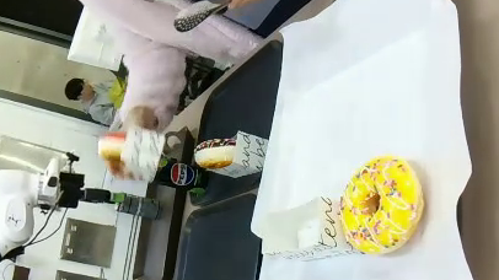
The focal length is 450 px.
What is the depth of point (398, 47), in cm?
44.1
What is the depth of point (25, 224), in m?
0.948
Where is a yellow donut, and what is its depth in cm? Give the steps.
Position in the image: (384, 205)
Edge pixels: (382, 156), (382, 253)
Size in the image = 253 - 156 = 97 px
Real size ≈ 8.8 cm
Distance from the camera = focal length · real size / size in the image = 450 · 8.8 / 97 = 40.8 cm
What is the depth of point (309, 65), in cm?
58.1
